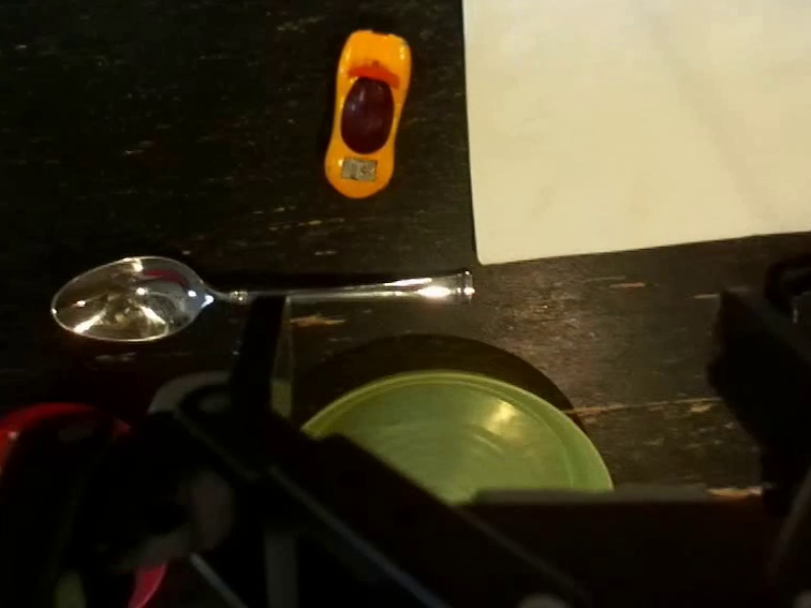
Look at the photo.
**Question:** I need the length of the small orange toy car at <377, 62>. (Unit: cm) Format: JSON
**Answer:** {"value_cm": 7.2}

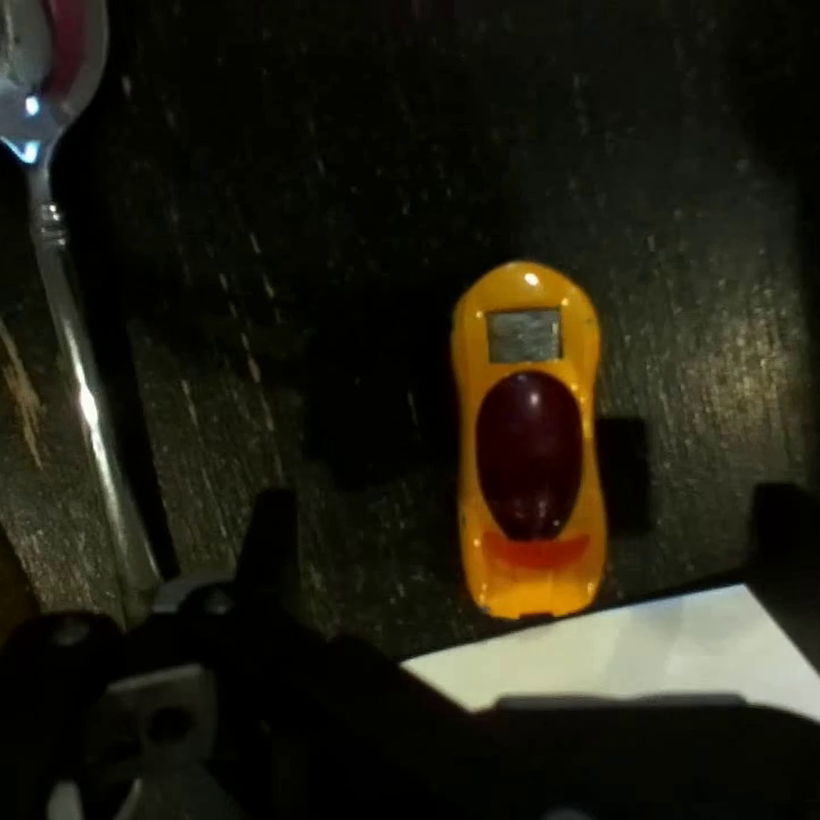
**Question:** I need the length of the orange car at <527, 334>. (Unit: cm) Format: JSON
**Answer:** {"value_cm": 7.2}

